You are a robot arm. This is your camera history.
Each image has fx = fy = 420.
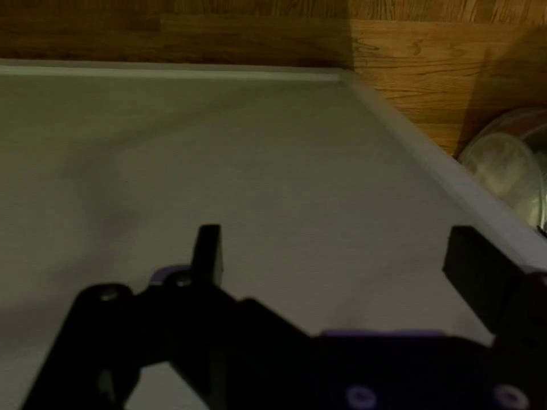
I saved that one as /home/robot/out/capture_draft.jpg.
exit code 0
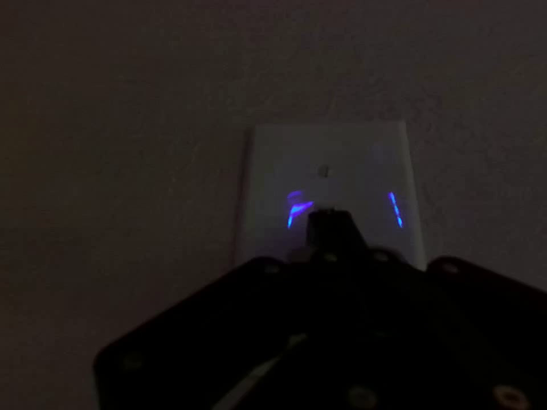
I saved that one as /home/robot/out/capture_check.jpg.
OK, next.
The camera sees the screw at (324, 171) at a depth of 21.0 centimetres.
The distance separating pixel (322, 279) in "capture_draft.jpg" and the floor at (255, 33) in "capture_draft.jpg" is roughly 101.2 centimetres.
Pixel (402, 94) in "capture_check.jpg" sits 23.0 centimetres from the camera.
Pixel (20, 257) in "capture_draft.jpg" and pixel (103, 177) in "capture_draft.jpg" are 18.3 centimetres apart.
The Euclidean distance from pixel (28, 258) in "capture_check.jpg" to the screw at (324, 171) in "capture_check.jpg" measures 15.3 centimetres.
